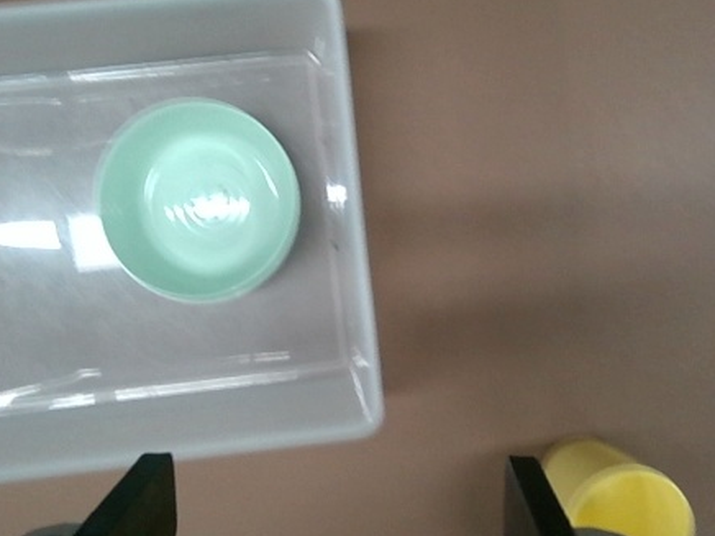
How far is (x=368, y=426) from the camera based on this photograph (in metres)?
0.341

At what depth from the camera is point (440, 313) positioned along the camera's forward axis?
439mm

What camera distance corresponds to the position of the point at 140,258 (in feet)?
1.355

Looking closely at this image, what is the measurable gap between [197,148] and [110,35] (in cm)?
8.8

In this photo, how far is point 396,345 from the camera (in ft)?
1.444

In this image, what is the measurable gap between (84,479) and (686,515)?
0.390m

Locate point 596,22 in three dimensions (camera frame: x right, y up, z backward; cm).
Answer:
(16.4, 16.9, -42.8)

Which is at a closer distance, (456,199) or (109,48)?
(109,48)

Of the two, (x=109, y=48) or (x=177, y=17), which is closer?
(x=177, y=17)

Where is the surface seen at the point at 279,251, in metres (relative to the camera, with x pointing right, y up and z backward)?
(-0.050, 0.011, -0.415)

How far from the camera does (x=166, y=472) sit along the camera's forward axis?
5.92 inches

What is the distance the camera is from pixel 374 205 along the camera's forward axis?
0.432 metres

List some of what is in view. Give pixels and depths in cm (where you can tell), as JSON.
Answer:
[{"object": "bin", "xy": [359, 353]}, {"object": "yellow cup", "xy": [623, 502], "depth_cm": 40.5}, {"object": "bowl", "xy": [195, 200], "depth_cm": 42.5}]

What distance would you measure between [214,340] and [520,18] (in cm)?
30.2

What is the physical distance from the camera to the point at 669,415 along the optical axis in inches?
17.82

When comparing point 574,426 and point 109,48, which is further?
point 574,426

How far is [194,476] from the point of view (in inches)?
17.38

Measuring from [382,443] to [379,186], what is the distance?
0.179 metres
